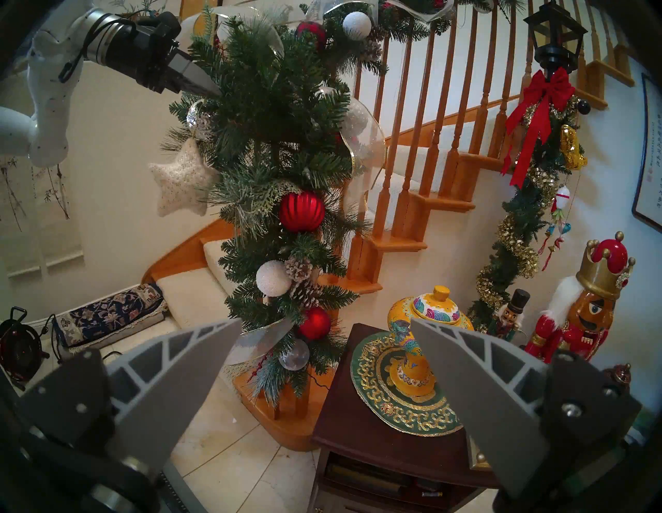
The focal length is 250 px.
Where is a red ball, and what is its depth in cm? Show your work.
Location: (302, 212)
Edges: (278, 212), (325, 211)
Size in the image = √((325 - 278)² + (212 - 211)²) = 47 px
True size ≈ 7.5 cm
Distance = focal length · true size / size in the image = 250 · 7.5 / 47 = 39.9 cm
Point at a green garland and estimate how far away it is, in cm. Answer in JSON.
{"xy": [280, 150], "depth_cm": 41.6}
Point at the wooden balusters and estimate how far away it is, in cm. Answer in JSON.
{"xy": [417, 103], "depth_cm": 89.4}
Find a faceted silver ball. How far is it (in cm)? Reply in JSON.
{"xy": [198, 119], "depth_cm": 40.5}
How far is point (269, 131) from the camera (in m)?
0.386
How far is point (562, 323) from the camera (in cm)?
23.8
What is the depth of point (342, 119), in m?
0.362
